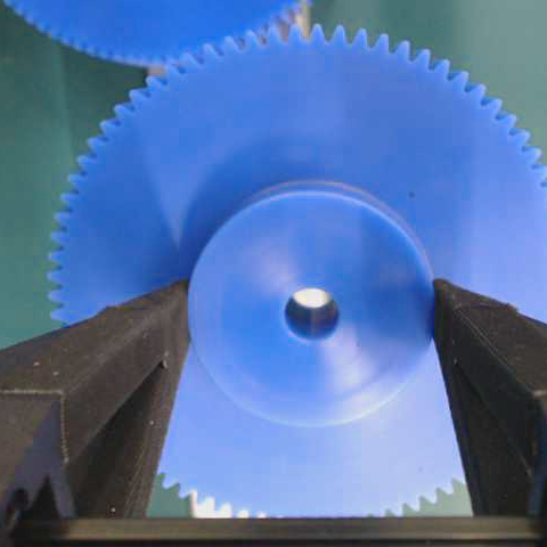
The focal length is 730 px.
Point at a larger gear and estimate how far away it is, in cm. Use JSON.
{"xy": [278, 156], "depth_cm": 16.1}
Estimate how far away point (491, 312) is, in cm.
12.7
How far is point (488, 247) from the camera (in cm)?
16.6
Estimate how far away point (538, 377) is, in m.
0.094
